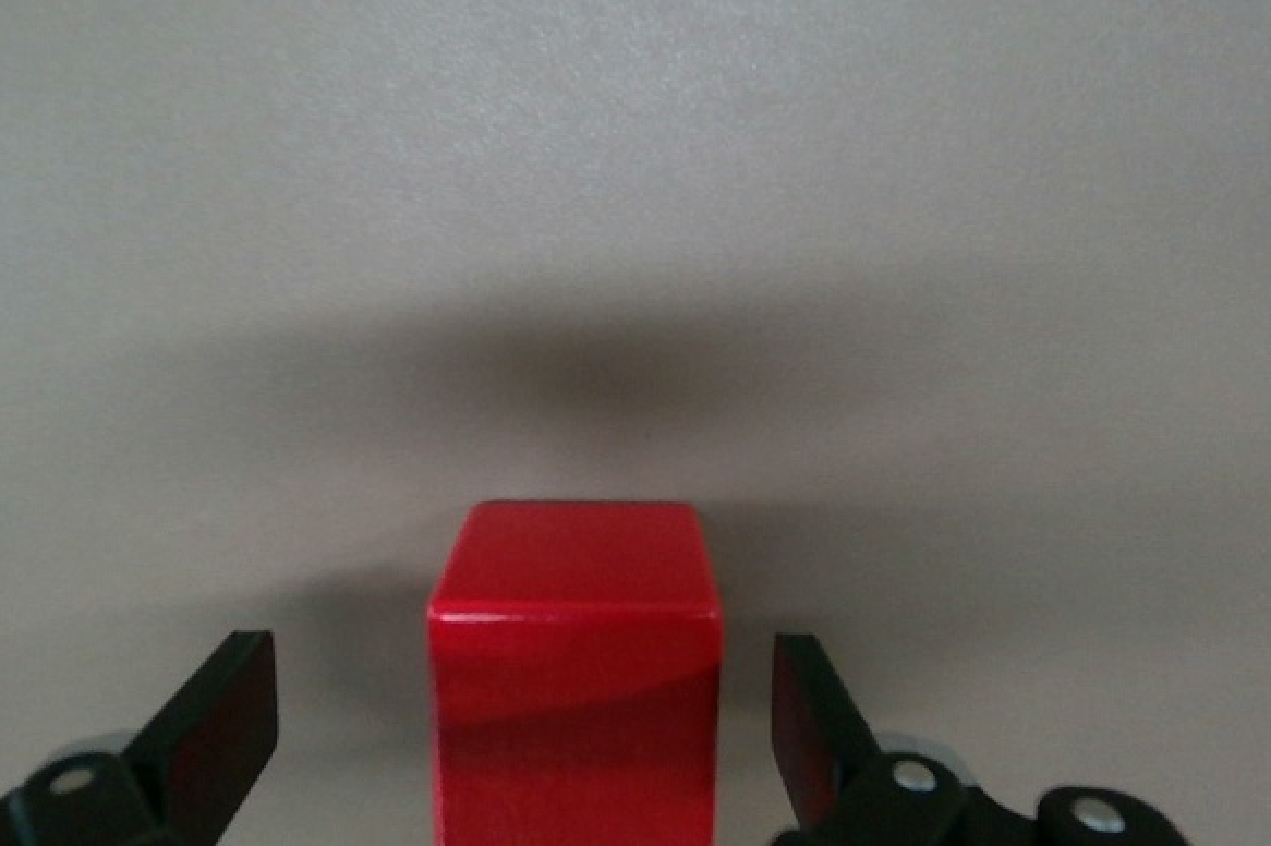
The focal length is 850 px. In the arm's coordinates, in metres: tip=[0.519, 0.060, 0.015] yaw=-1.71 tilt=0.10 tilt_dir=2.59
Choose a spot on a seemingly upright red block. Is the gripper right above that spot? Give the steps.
Seemingly upright red block: at (574, 672)
Where the gripper would land: (527, 653)
Gap right in the image ≈ 0.010 m
Gap up in the image ≈ 0.013 m (measured parallel to the ground, though from here the point appears below the landing spot)
Image right, in the arm's axes = (cos(yaw), sin(yaw)) = (cos(-1.71), sin(-1.71)) = (-0.139, -0.990)
Image up, in the arm's axes = (-sin(yaw), cos(yaw)) = (0.990, -0.139)
Move = gap right × image right + gap up × image up = 0.010 × (-0.139, -0.990) + 0.013 × (0.990, -0.139) = (0.011, -0.012) m
Target = tip + move = (0.519, 0.060) + (0.011, -0.012) = (0.530, 0.048) m
Length of the move = √(0.011² + (-0.012)²) = 0.016 m
Lined up (within 0.02 m)? 0.016 < 0.02, so yes
